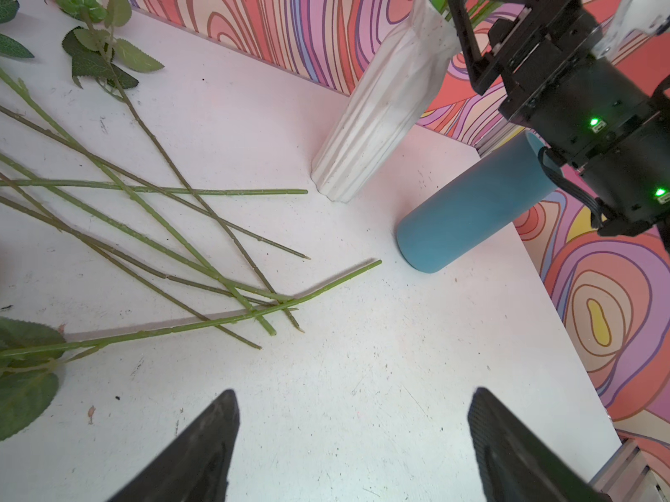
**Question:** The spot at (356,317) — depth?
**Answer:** Its depth is about 35.0 cm.

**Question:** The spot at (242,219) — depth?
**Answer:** Its depth is about 33.5 cm.

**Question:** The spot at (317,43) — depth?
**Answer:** Its depth is about 51.3 cm.

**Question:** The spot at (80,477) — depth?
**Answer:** Its depth is about 19.7 cm.

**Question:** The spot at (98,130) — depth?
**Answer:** Its depth is about 30.3 cm.

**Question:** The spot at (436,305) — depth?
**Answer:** Its depth is about 42.8 cm.

